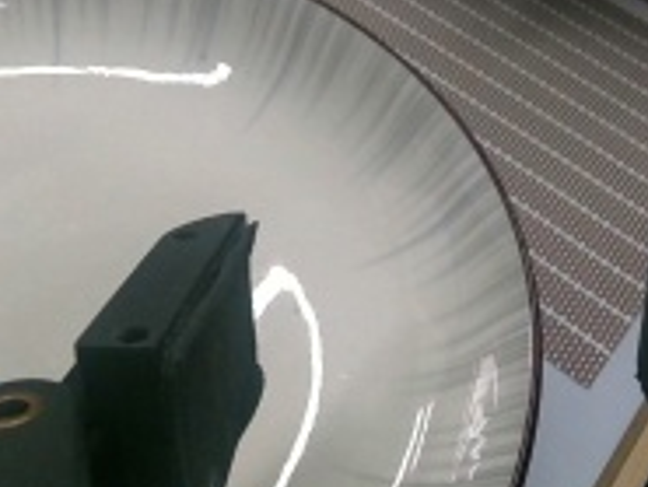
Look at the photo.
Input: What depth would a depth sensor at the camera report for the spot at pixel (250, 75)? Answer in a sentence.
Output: I'd say 18.6 cm.
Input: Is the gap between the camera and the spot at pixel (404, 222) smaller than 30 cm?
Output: yes
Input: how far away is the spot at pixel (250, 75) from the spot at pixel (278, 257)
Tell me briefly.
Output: approx 4.6 cm
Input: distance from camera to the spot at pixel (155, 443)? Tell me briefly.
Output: Maybe 7.6 cm.
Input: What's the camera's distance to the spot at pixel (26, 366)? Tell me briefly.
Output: Around 15.5 cm.
